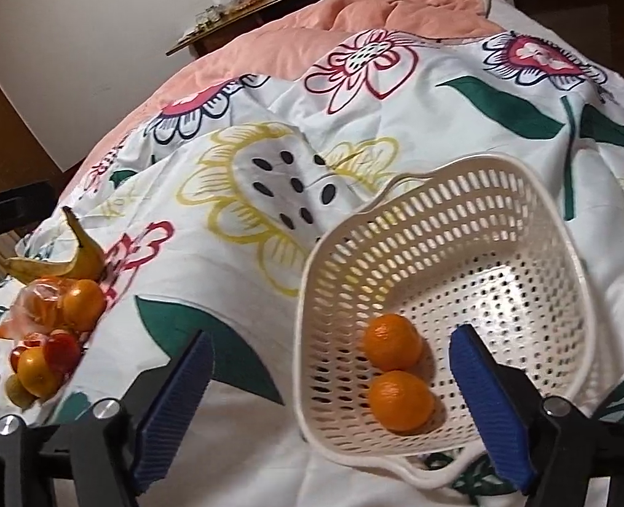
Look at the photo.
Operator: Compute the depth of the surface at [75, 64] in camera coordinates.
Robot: Around 267.3 cm
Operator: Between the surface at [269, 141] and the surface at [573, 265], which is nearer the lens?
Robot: The surface at [573, 265]
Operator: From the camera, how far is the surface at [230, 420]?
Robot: Around 17.1 cm
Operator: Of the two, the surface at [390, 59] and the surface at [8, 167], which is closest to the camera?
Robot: The surface at [390, 59]
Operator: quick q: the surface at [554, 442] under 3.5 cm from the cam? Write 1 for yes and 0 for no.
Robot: 0
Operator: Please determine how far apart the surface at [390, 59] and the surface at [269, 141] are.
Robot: Around 20.1 cm
